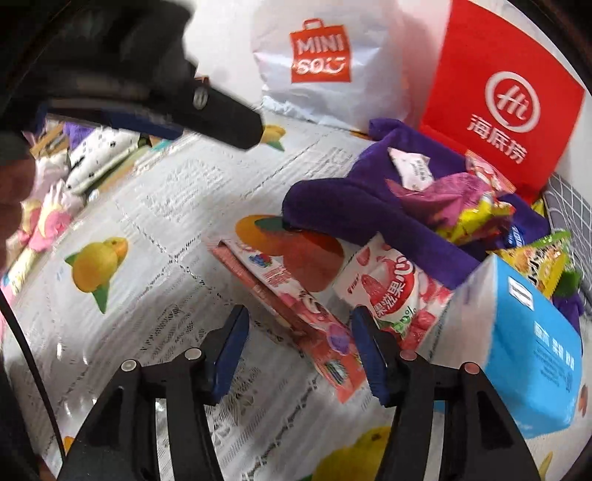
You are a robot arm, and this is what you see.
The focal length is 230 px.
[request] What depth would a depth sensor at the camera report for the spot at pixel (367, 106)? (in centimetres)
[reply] ~25.9cm
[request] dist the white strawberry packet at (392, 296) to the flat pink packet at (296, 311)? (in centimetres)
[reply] ~6.1cm
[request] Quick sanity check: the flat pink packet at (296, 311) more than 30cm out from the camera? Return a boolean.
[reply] false
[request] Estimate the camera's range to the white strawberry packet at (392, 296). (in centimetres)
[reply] ~13.2cm
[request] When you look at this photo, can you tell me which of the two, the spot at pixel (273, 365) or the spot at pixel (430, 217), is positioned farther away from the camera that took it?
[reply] the spot at pixel (430, 217)
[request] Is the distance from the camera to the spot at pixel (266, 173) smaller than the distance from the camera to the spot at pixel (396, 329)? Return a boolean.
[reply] false
